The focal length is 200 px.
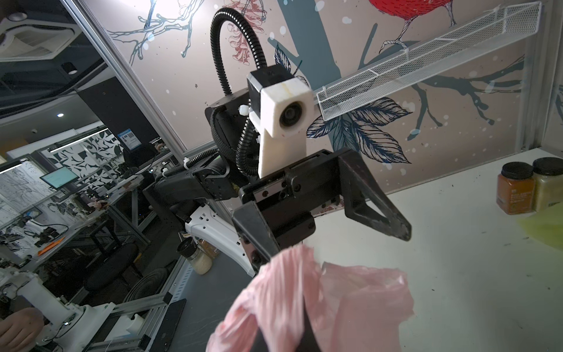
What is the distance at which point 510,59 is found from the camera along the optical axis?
1.688 ft

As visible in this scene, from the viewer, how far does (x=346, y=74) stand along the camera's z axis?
1.837 feet

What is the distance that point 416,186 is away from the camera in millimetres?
628

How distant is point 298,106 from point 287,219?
3.99 inches

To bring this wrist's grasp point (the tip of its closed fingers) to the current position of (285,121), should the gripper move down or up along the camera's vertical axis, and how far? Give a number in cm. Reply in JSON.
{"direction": "up", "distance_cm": 8.6}

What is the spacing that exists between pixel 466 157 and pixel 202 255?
0.960m

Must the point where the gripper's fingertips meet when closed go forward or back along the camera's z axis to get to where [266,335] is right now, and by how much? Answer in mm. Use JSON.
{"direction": "back", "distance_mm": 32}

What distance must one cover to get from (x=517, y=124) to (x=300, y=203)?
2.634ft

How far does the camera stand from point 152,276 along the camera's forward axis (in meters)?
1.377

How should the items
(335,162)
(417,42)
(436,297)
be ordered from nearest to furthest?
1. (335,162)
2. (436,297)
3. (417,42)

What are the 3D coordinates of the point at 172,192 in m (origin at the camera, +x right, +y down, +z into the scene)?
(-0.220, 0.034, 0.394)

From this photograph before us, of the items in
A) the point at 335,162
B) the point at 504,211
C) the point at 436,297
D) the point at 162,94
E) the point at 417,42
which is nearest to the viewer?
the point at 335,162

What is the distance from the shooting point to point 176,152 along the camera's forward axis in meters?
0.678

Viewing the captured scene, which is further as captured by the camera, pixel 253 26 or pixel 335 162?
pixel 253 26

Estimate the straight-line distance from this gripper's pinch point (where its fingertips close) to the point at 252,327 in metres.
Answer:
0.023

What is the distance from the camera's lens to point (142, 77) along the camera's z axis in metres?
0.595

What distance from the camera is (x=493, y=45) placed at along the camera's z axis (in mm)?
425

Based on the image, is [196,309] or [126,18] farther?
[196,309]

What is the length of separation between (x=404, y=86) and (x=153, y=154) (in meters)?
0.896

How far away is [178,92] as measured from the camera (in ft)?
2.001

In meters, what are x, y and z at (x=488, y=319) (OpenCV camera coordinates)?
(0.356, 0.234, 0.340)

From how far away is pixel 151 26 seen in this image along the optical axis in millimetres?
534

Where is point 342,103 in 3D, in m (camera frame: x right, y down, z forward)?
(0.161, -0.177, 0.534)

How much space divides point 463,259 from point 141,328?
0.942 m

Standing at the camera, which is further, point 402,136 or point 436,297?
point 402,136

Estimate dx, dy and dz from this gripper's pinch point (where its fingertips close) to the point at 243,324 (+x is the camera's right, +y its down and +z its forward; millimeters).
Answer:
(-20, 18, 1)

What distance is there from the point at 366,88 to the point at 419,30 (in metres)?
0.181
